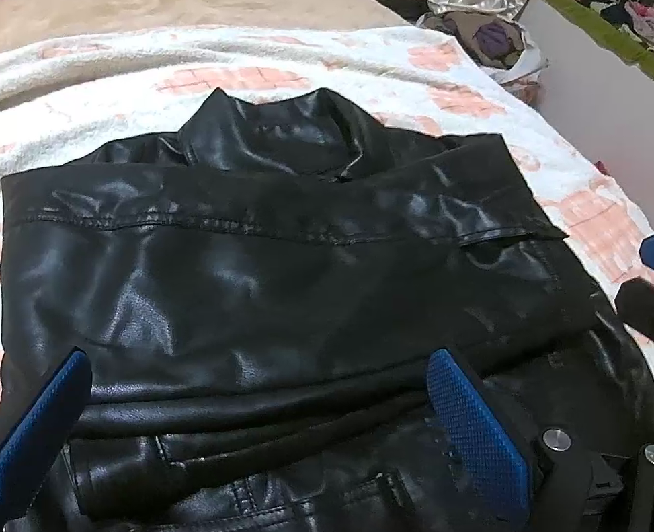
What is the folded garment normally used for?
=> Wearing over other clothes
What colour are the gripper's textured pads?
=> Blue
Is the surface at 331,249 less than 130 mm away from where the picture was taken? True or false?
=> False.
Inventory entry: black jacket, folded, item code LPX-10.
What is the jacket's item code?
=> The jacket's item code is LPX-10.
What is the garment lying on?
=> A patterned blanket or towel
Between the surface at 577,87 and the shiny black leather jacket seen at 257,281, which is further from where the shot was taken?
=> surface at 577,87
